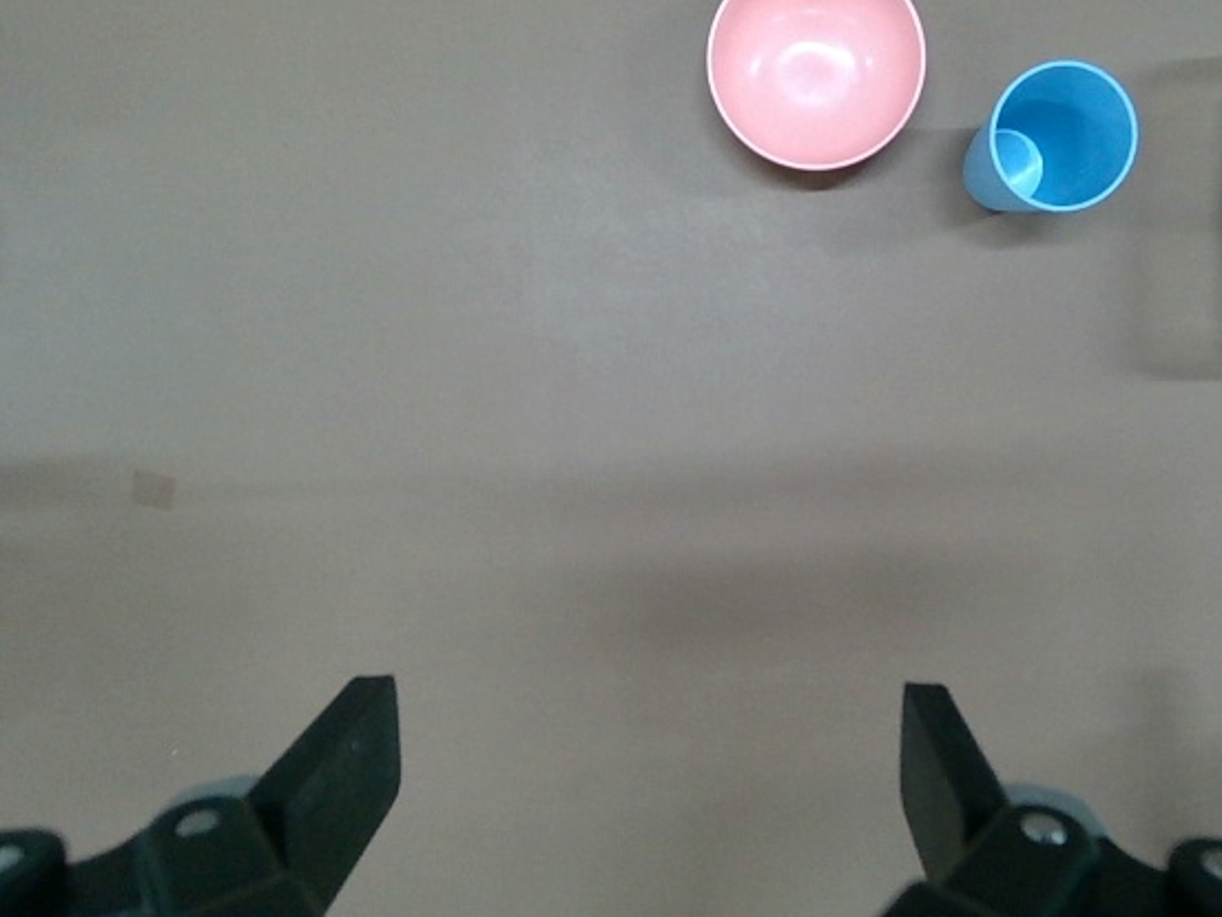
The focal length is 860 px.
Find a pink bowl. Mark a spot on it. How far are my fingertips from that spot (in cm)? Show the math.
Where the fingertips would meet: at (657, 701), depth ≈ 16.4 cm
Pink bowl: at (813, 40), depth ≈ 56.5 cm
Forward = object depth - fingertip depth = 56.5 - 16.4 = 40.1 cm
Right of the fingertips ≈ 7.7 cm
Down from the fingertips ≈ -29.0 cm
Total distance = sqrt(forward^2 + right^2 + down^2) = sqrt(40.1^2 + 7.7^2 + (-29.0)^2) = 50.1 cm
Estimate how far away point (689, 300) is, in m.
0.593
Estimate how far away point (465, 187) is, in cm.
58.9
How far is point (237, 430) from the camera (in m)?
0.602
